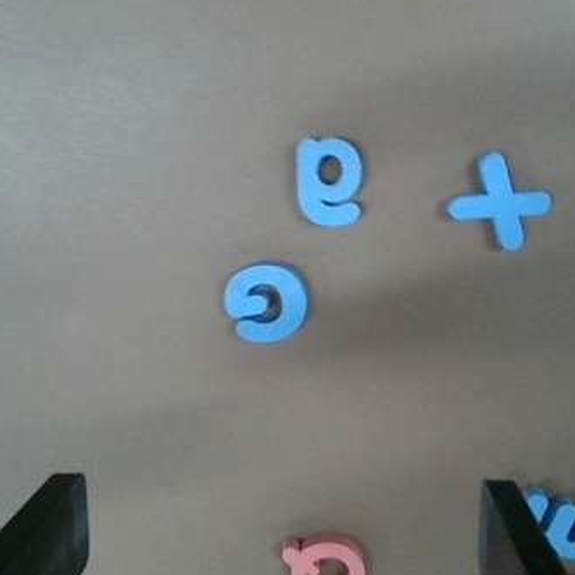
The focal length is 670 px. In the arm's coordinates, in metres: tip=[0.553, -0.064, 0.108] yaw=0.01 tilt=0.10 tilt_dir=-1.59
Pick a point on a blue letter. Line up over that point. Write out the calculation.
Blue letter: at (327, 204)
Going straight down, the gripper lands at: (302, 359)
Error right in the image ≈ 0.012 m
Error up in the image ≈ 0.064 m
Image right, in the arm's axes = (cos(yaw), sin(yaw)) = (cos(0.01), sin(0.01)) = (1.000, 0.010)
Image up, in the arm's axes = (-sin(yaw), cos(yaw)) = (-0.010, 1.000)
Move = error right * image right + error up * image up = 0.012 * (1.000, 0.010) + 0.064 * (-0.010, 1.000) = (0.011, 0.064) m
Goal = tip + move = (0.553, -0.064) + (0.011, 0.064) = (0.564, 0.000) m
Distance to move = sqrt(0.011^2 + 0.064^2) = 0.065 m
Lined up already (within 0.02 m)? 0.065 >= 0.02, so no
